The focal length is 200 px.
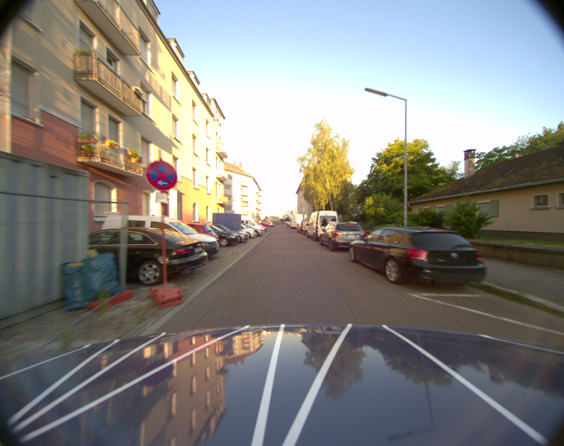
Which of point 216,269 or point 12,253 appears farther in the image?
point 216,269

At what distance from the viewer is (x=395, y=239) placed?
193 inches

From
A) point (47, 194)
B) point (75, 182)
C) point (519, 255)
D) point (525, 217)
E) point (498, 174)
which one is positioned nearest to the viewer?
point (47, 194)

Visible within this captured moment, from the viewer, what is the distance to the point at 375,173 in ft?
109

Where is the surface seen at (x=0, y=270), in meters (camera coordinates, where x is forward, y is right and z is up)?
(2.85, -4.07, -0.65)

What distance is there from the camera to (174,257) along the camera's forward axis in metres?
4.86

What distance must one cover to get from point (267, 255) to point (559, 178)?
51.7 ft

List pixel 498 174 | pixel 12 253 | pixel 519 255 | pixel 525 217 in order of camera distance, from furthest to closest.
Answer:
pixel 498 174 → pixel 525 217 → pixel 519 255 → pixel 12 253

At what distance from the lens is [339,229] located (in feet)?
32.2

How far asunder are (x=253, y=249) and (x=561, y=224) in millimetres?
16988

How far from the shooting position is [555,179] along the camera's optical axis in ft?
34.4

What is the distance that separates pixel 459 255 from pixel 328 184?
28.3 m

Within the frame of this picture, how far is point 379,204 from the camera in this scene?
20314 millimetres

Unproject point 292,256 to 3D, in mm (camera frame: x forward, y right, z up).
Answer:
(9597, 472, -1502)

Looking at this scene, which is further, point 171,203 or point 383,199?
point 383,199

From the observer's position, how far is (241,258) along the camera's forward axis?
9.68 metres

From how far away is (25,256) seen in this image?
315 cm

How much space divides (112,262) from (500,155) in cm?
3610

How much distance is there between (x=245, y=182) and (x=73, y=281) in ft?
184

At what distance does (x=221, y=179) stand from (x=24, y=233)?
26.5 m

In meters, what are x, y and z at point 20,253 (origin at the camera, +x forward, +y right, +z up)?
(3.06, -4.06, -0.43)

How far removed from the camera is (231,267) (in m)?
7.65

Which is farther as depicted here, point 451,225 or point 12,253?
point 451,225
